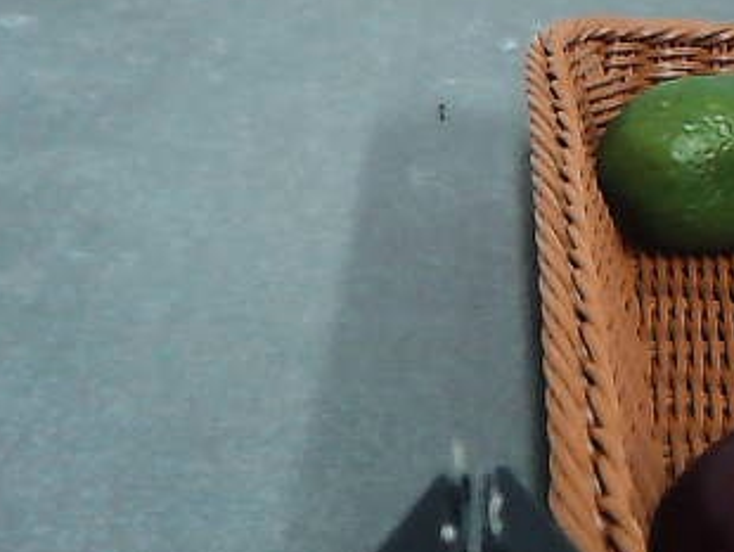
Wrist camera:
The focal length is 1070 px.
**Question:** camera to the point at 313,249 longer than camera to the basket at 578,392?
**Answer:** yes

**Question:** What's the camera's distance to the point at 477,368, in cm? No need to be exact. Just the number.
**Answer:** 32

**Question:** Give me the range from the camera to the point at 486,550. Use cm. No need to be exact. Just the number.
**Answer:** 11

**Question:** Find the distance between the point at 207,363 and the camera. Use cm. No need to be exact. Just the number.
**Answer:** 33

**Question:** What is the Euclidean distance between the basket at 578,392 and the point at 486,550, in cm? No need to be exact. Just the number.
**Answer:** 12

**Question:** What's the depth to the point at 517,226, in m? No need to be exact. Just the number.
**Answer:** 0.39

